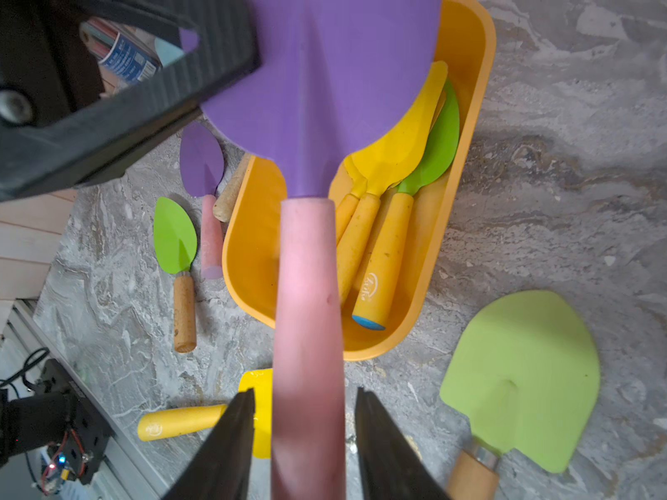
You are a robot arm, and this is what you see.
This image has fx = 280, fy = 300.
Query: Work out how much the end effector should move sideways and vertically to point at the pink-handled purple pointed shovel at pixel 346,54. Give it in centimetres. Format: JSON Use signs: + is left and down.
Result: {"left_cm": -1.1, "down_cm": -9.8}
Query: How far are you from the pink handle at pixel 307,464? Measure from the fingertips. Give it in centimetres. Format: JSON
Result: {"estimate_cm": 2.3}
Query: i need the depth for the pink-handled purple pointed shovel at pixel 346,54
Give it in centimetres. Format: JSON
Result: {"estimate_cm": 8.3}
